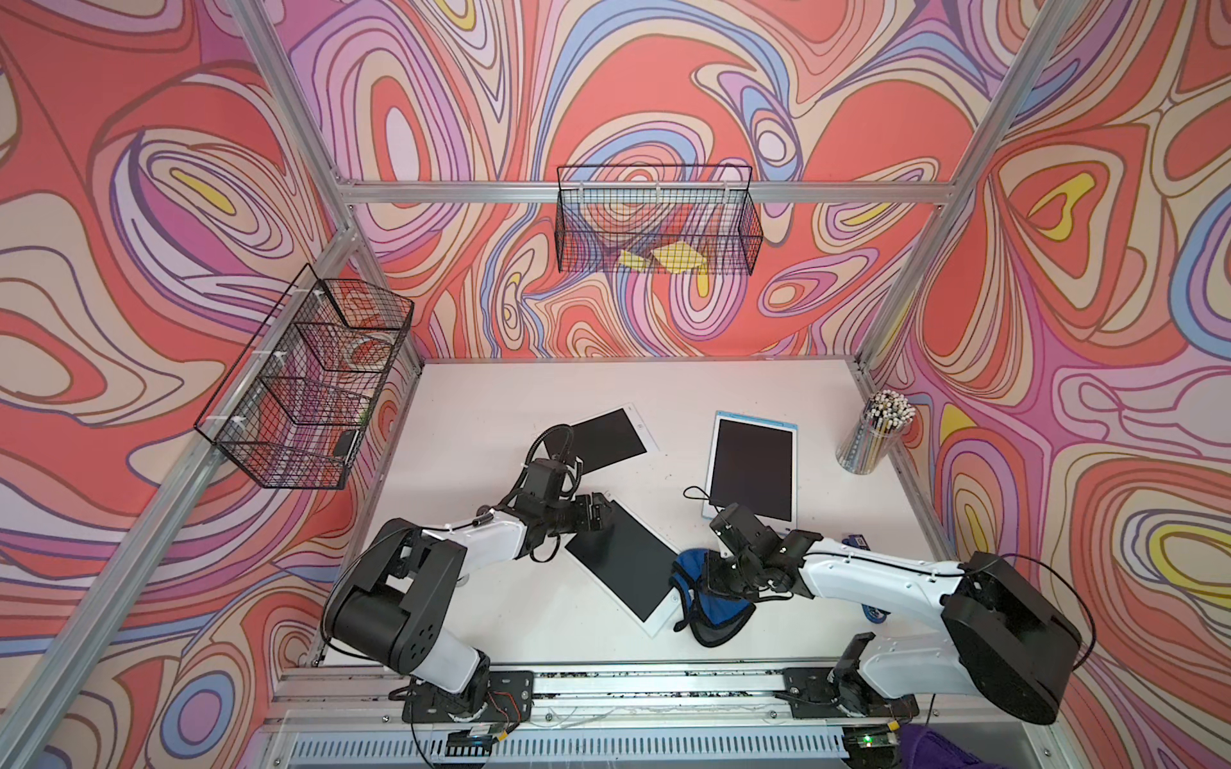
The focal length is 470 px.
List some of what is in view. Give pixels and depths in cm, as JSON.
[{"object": "yellow sticky notes", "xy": [675, 256], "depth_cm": 92.3}]
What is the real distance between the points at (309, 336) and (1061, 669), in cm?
106.1
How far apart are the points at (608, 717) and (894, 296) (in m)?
1.09
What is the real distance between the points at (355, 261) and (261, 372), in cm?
40.3
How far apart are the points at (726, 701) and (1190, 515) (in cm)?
64.0
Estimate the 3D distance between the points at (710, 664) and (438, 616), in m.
0.51
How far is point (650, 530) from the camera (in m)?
0.93
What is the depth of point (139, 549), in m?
0.52
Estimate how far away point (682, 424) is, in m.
1.09
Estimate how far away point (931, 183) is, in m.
0.91
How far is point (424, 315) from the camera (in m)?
1.16
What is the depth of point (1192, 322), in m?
0.55
